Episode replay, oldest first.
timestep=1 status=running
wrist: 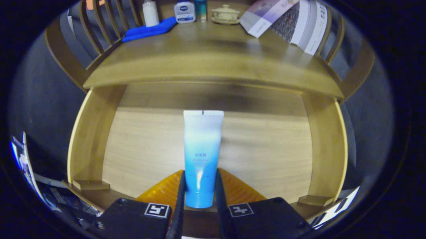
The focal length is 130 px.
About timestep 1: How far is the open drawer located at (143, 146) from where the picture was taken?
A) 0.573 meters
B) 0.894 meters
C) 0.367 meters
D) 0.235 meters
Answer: D
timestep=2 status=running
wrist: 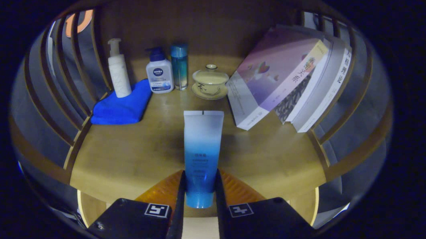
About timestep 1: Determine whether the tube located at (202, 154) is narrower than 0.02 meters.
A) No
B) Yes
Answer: A
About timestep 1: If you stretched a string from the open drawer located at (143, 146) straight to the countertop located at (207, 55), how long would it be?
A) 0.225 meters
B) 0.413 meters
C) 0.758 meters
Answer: A
